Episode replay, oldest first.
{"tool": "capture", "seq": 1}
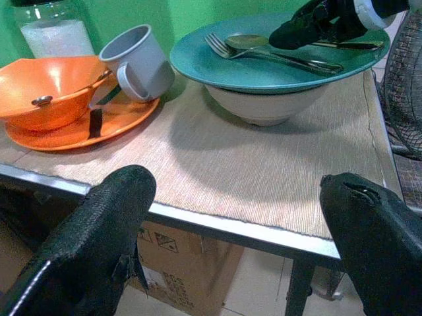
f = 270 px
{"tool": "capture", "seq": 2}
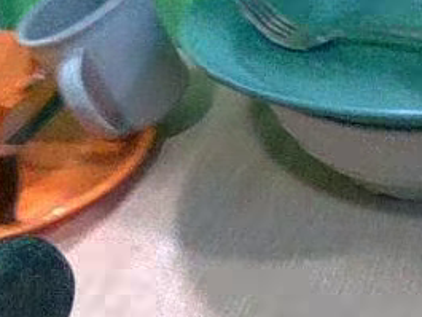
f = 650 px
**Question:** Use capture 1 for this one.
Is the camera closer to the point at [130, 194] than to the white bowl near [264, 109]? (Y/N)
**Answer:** Y

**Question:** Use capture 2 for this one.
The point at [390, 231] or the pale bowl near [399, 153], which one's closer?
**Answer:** the pale bowl near [399, 153]

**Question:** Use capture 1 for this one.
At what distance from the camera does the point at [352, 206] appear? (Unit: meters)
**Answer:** 0.077 meters

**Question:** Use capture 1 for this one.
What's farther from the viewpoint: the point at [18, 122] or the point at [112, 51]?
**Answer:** the point at [112, 51]

